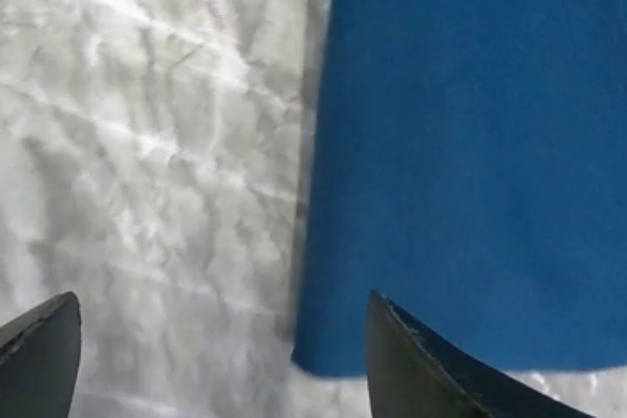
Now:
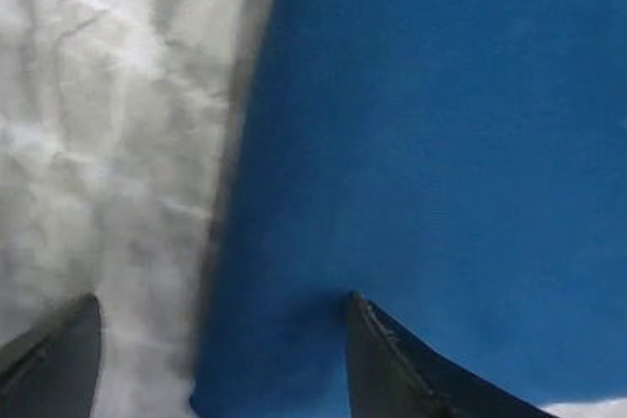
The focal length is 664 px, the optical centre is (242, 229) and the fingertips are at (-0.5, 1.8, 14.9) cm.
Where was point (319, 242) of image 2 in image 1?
[387, 210]
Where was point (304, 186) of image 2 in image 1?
[368, 163]
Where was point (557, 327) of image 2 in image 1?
[622, 277]
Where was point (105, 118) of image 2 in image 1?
[208, 126]
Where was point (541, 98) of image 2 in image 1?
[566, 73]
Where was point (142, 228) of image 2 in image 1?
[243, 211]
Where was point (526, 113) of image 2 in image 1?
[556, 87]
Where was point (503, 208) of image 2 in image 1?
[549, 170]
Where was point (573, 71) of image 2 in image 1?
[594, 46]
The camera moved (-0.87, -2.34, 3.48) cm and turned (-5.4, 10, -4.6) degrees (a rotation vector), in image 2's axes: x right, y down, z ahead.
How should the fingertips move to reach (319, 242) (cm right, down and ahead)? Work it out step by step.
In image 1: (387, 210)
Lens distortion: small
Corrected for the turn = (387, 210) rotated by (5.4, -10, 4.6) degrees = (273, 155)
Parallax in y = 155 - 242 = -87 px
Pixels from centre = 155 - 229 = -74 px
Depth = (focal length * move down - pixels from centre * move ahead) / parallax = (664 * (-2.34) - (-74) * 3.48) / (-87) = (-1553.76 - (-257.52)) / (-87) = -1296.24 / (-87) = 14.9 cm
Right of the camera = (x - centre x) * depth / focal length = (319 - 242) * 14.9 / 664 = 1.7 cm
Down from the camera = (y - centre y) * depth / focal length = (242 - 229) * 14.9 / 664 = 0.3 cm
Offset = (right, down, depth) - fingertips = (1.7, 0.3, 14.9) - (-0.5, 1.8, 14.9) = (2.2, -1.5, 0.0) cm
Would closing now pinch that exact spot? maybe
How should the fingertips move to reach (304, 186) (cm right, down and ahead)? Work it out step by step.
In image 1: (368, 163)
Lens distortion: small
Corrected for the turn = (368, 163) rotated by (5.4, -10, 4.6) degrees = (259, 106)
Parallax in y = 106 - 186 = -80 px
Pixels from centre = 106 - 229 = -123 px
Depth = (focal length * move down - pixels from centre * move ahead) / parallax = (664 * (-2.34) - (-123) * 3.48) / (-80) = (-1553.76 - (-428.04)) / (-80) = -1125.72 / (-80) = 14.1 cm
Right of the camera = (x - centre x) * depth / focal length = (304 - 242) * 14.1 / 664 = 1.3 cm
Down from the camera = (y - centre y) * depth / focal length = (186 - 229) * 14.1 / 664 = -0.9 cm
Offset = (right, down, depth) - fingertips = (1.3, -0.9, 14.1) - (-0.5, 1.8, 14.9) = (1.8, -2.7, -0.8) cm
Would closing now pinch that exact spot? no
